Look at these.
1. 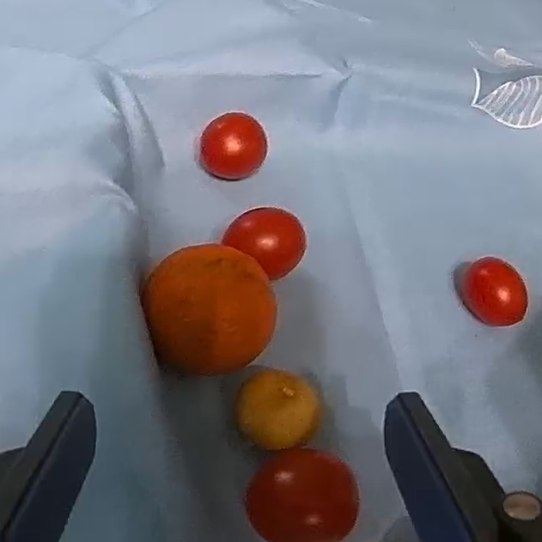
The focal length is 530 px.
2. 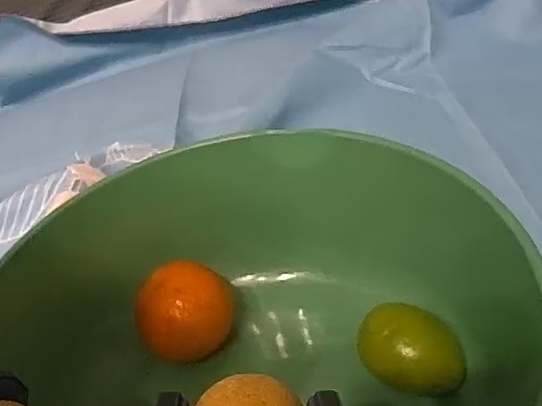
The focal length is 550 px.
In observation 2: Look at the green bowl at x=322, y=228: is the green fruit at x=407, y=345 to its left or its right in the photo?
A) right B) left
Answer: A) right
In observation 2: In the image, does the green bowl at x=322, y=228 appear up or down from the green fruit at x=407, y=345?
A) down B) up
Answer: B) up
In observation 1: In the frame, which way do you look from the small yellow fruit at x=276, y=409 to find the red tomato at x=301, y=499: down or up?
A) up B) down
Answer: B) down
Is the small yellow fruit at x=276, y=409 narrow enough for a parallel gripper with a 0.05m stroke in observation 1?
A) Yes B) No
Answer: A) Yes
